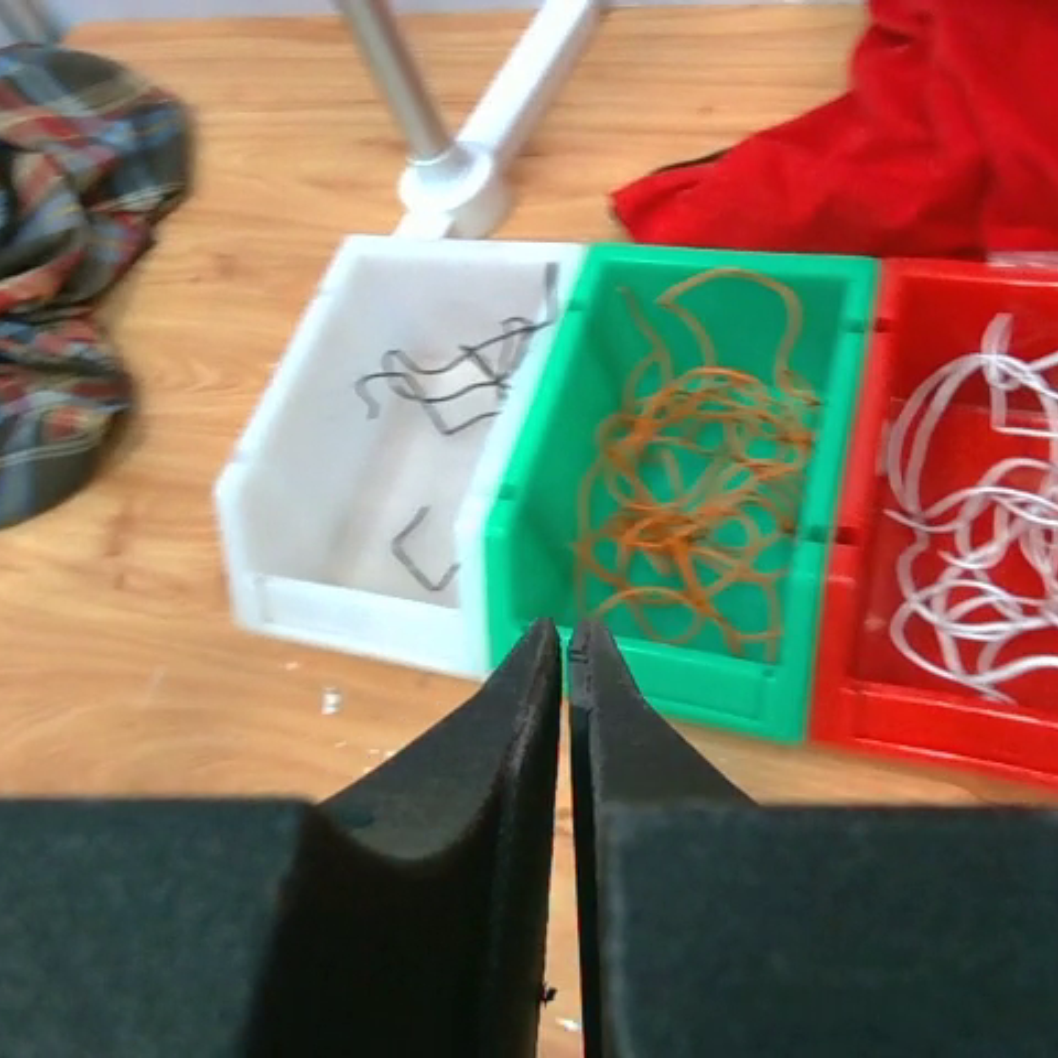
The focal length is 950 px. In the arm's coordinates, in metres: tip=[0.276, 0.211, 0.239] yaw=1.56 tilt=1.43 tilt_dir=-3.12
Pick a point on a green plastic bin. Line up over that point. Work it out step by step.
Green plastic bin: pixel (743, 693)
Where the gripper would land: (732, 907)
Offset right in the image ≈ 0.013 m
Offset up in the image ≈ 0.063 m
Image right, in the arm's axes = (cos(yaw), sin(yaw)) = (cos(1.56), sin(1.56)) = (0.011, 1.000)
Image up, in the arm's axes = (-sin(yaw), cos(yaw)) = (-1.000, 0.011)
Move = offset right × image right + offset up × image up = 0.013 × (0.011, 1.000) + 0.063 × (-1.000, 0.011) = (-0.063, 0.014) m
Target = tip + move = (0.276, 0.211) + (-0.063, 0.014) = (0.213, 0.225) m
Distance to move = √((-0.063)² + 0.014²) = 0.065 m
Lined up before moving (within 0.02 m)? 0.065 ≥ 0.02, so no
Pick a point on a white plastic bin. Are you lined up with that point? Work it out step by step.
White plastic bin: pixel (340, 463)
Where the gripper would land: (732, 907)
Offset right in the image ≈ -0.167 m
Offset up in the image ≈ 0.195 m
Image right, in the arm's axes = (cos(yaw), sin(yaw)) = (cos(1.56), sin(1.56)) = (0.011, 1.000)
Image up, in the arm's axes = (-sin(yaw), cos(yaw)) = (-1.000, 0.011)
Move = offset right × image right + offset up × image up = -0.167 × (0.011, 1.000) + 0.195 × (-1.000, 0.011) = (-0.197, -0.165) m
Target = tip + move = (0.276, 0.211) + (-0.197, -0.165) = (0.079, 0.046) m
Distance to move = √((-0.197)² + (-0.165)²) = 0.257 m
Lined up (within 0.02 m)? 0.257 ≥ 0.02, so no
